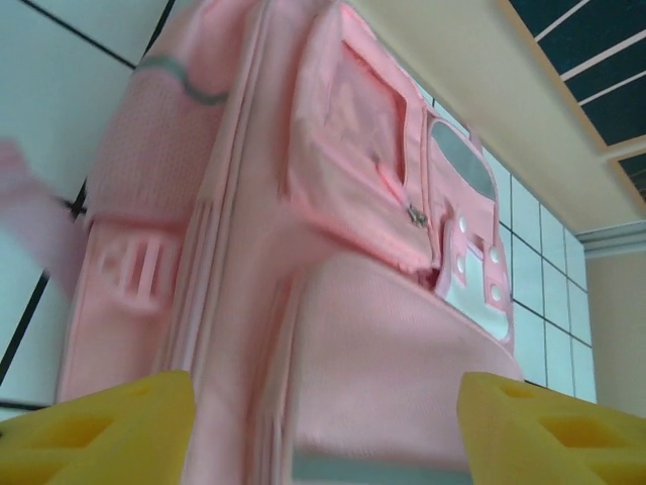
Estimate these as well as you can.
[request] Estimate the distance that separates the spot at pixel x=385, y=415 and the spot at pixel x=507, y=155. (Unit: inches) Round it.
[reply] 21 inches
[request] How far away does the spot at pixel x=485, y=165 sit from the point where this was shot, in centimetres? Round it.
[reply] 37 centimetres
